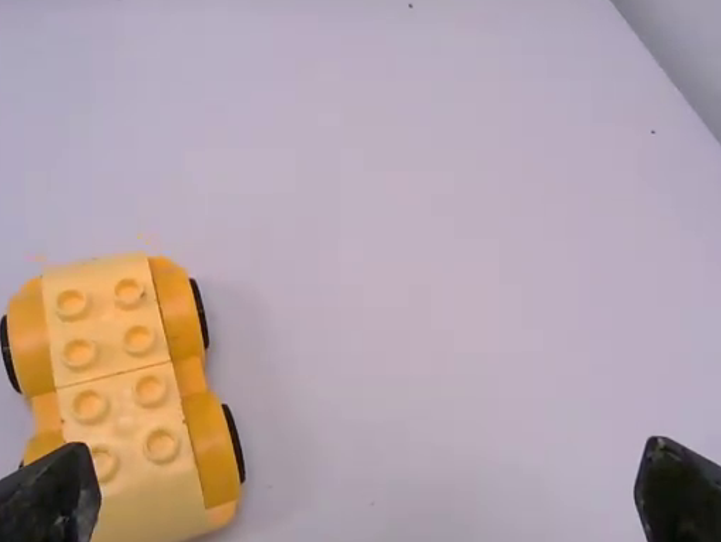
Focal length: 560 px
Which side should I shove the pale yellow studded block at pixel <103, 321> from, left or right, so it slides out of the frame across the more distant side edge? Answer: left
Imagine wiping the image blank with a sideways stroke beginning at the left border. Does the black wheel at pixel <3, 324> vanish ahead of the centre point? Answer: yes
